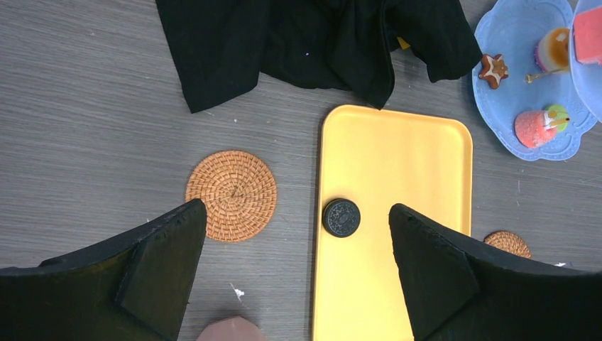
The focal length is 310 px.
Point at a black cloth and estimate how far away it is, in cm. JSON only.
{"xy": [319, 42], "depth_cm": 34.4}
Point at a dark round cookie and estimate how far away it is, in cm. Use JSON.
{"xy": [341, 217], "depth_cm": 35.6}
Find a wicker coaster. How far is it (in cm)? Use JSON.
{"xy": [233, 182], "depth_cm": 32.8}
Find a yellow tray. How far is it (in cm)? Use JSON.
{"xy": [395, 159], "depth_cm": 39.2}
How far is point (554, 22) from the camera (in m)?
0.466
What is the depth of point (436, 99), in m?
0.417
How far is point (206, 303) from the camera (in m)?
0.323
